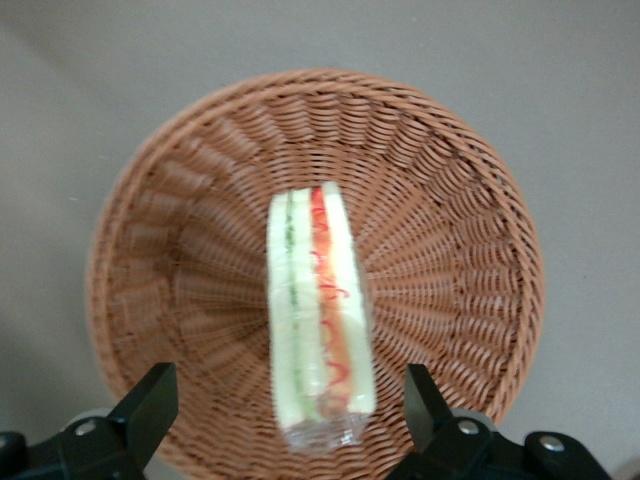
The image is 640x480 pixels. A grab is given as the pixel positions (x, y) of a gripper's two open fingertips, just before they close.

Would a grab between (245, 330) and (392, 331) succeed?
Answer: Yes

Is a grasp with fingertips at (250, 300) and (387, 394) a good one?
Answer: No

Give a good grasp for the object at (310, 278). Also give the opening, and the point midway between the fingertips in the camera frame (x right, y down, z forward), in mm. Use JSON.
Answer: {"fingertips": [[252, 339], [381, 302]], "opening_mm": 71, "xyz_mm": [-3, 40, 206]}

